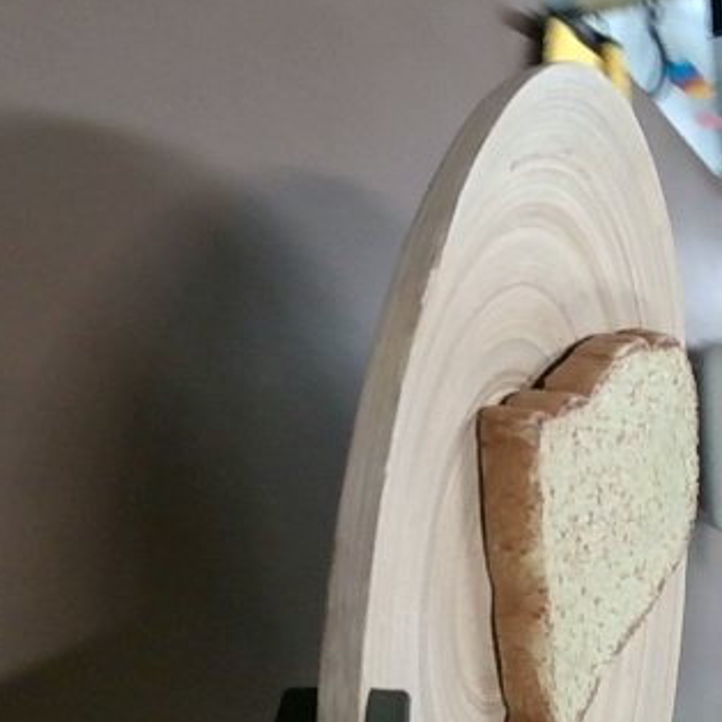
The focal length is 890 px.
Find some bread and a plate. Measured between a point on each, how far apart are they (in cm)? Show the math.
Bread: pixel (587, 523), depth ≈ 27.9 cm
Plate: pixel (449, 454), depth ≈ 23.5 cm
Gap across the image ≈ 5.1 cm
Depth gap = 27.9 - 23.5 = 4.4 cm
Total distance = √(gap across the image² + depth gap²) = √(5.1² + 4.4²) = 6.7 cm
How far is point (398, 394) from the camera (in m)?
0.151
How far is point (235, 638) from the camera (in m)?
0.275
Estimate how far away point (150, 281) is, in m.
0.250
